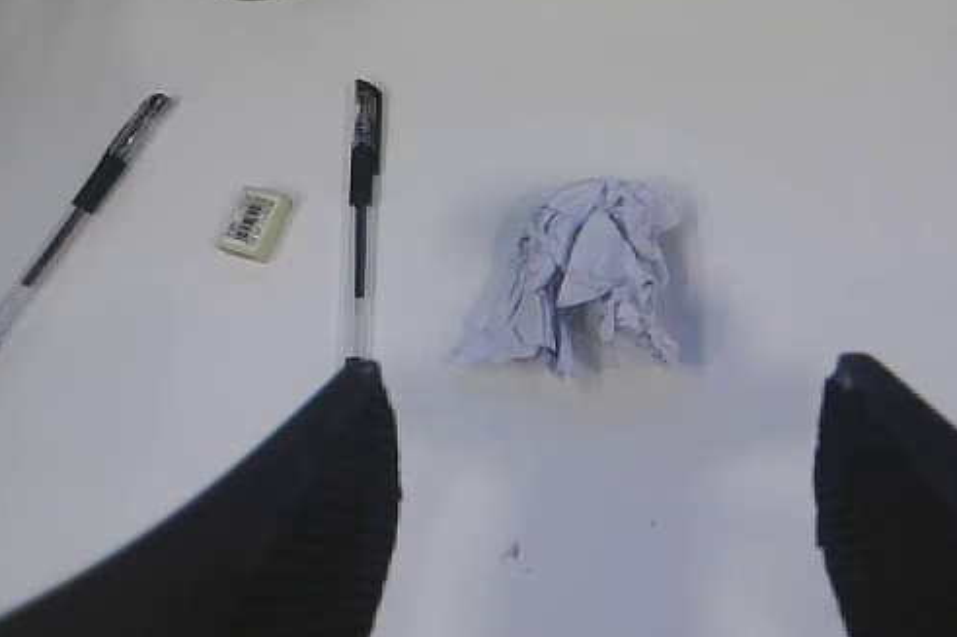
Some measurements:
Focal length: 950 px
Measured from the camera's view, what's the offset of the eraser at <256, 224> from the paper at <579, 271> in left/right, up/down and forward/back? Left by 0.153 m / up by 0.016 m / forward by 0.062 m.
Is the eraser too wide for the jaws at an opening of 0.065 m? No.
